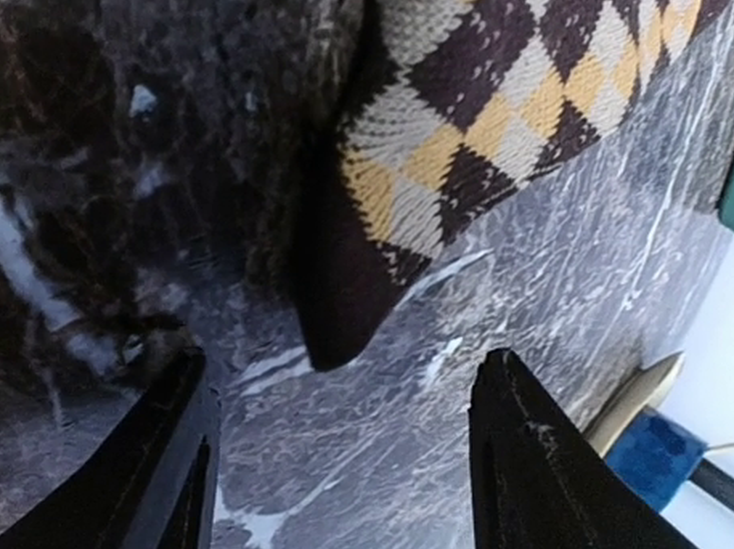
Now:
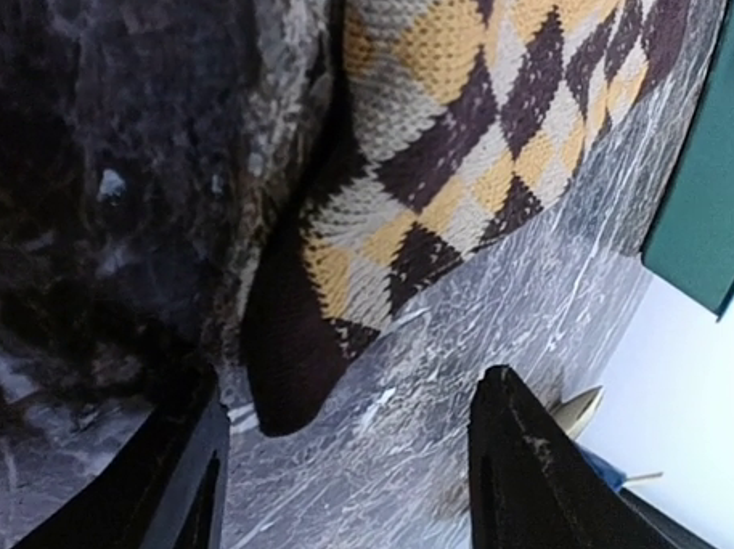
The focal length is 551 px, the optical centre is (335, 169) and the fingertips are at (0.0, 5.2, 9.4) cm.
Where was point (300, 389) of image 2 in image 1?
[348, 316]
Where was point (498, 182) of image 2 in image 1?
[548, 104]
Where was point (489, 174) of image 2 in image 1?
[537, 95]
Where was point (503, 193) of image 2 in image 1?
[555, 117]
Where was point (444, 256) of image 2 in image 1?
[496, 182]
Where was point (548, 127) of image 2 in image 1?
[597, 49]
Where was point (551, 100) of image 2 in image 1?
[597, 20]
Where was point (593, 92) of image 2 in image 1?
[644, 19]
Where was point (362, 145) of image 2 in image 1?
[391, 50]
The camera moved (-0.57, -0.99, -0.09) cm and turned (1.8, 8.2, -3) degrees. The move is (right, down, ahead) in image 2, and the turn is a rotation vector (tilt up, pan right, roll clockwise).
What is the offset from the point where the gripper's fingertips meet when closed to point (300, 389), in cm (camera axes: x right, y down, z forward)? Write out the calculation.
Same point in image 1: (348, 316)
Lens distortion: too large to triangulate
Estimated depth ≈ 8.8 cm
Right of the camera ≈ -0.6 cm
Down from the camera ≈ 3.7 cm
From the fingertips = (right, down, depth) − fingertips = (-0.6, 3.7, 8.8) − (0.0, 5.2, 9.4) = (-0.6, -1.5, -0.6) cm
Would closing now pinch that exact spot? maybe
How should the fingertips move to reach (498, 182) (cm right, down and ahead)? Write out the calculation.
Same point in image 1: (548, 104)
Lens distortion: small
Corrected for the turn = (548, 104) rotated by (-1.8, -8.2, 3) degrees = (464, 133)
Disparity in y = 133 − 182 = -49 px
Pixels from centre = 133 − 169 = -36 px
Depth = (focal length × move down − pixels from centre × move ahead) / disparity = (551 × (-0.99) − (-36) × (-0.09)) / (-49) = (-545.49 − 3.24) / (-49) = -548.73 / (-49) = 11.2 cm
Right of the camera = (x − centre x) × depth / focal length = (498 − 335) × 11.2 / 551 = 3.3 cm
Down from the camera = (y − centre y) × depth / focal length = (182 − 169) × 11.2 / 551 = 0.3 cm
From the fingertips = (right, down, depth) − fingertips = (3.3, 0.3, 11.2) − (0.0, 5.2, 9.4) = (3.3, -4.9, 1.8) cm
Would closing now pinch that exact spot? no
